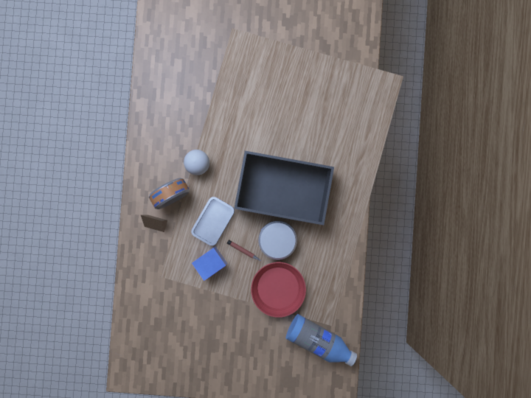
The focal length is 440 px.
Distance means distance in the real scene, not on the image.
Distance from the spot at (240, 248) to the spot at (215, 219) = 0.087 m
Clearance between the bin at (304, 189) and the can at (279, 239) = 0.009 m
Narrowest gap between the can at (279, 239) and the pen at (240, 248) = 0.017 m
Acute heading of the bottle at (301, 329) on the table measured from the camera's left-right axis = 28°
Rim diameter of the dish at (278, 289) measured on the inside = 0.117 m
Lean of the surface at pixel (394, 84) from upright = 90°
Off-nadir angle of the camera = 2°
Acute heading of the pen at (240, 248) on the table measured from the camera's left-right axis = 30°
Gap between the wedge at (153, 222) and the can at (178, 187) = 0.021 m
